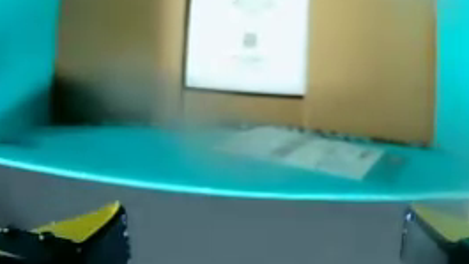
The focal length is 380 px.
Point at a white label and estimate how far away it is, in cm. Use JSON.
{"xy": [250, 2], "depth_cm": 34.5}
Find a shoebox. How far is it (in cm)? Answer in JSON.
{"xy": [135, 23], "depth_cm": 34.2}
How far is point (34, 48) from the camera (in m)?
0.297
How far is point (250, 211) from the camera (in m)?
0.349
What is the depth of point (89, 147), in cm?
24.8
